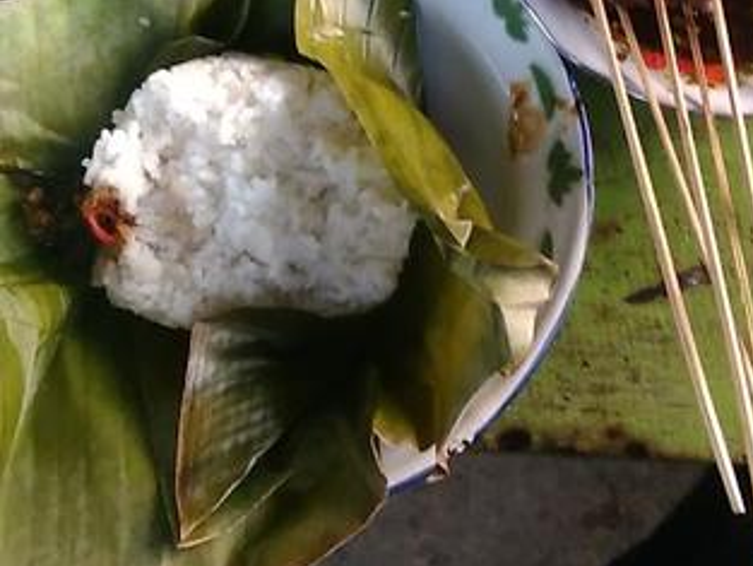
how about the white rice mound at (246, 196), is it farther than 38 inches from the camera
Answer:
No
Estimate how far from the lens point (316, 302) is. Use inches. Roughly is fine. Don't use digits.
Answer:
Nineteen inches
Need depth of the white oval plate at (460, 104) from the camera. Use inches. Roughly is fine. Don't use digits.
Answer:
Twenty-one inches
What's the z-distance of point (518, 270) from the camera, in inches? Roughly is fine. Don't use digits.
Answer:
Eighteen inches
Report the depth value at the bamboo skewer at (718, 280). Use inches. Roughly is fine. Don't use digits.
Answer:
Eighteen inches
